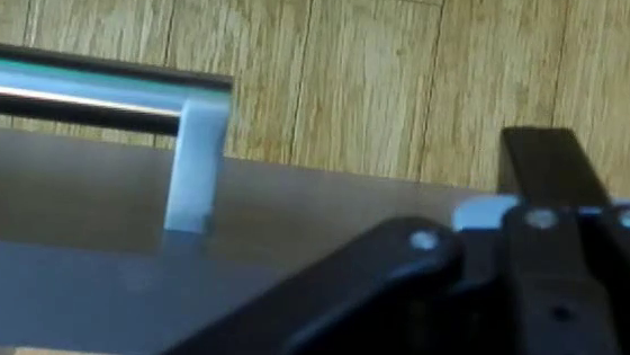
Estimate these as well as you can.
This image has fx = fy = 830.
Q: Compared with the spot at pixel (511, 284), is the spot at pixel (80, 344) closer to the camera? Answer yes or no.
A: no
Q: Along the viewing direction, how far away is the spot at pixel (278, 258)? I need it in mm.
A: The camera is 168 mm from the spot at pixel (278, 258).
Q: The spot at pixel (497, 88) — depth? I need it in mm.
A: 849 mm or so.
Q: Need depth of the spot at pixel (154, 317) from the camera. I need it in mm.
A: 157 mm or so.
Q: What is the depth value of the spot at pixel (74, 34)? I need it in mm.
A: Its depth is about 827 mm.
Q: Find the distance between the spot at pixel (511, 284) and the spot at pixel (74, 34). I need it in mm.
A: Estimated: 783 mm.
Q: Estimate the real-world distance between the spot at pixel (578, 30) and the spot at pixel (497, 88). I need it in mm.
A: The distance is about 107 mm.
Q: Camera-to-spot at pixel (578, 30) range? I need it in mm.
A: That's 846 mm.
